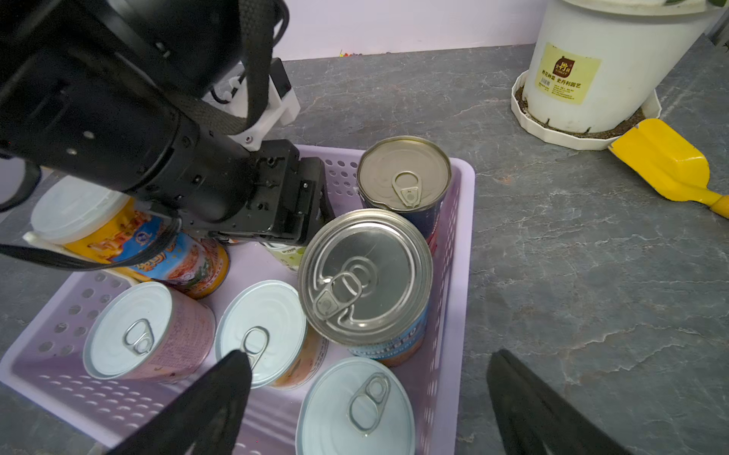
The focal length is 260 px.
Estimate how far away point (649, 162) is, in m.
0.281
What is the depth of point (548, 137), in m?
0.326
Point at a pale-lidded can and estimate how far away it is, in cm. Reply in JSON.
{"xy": [354, 410], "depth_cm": 16.6}
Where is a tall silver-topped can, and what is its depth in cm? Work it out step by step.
Position in the image: (365, 275)
Edge pixels: (352, 349), (377, 209)
Apparent size = √((377 − 352)² + (349 − 209)²) = 142 px
Real size ≈ 8.4 cm
Distance = focal length × real size ÷ apparent size = 260 × 8.4 ÷ 142 = 15.4 cm
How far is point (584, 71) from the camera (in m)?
0.274
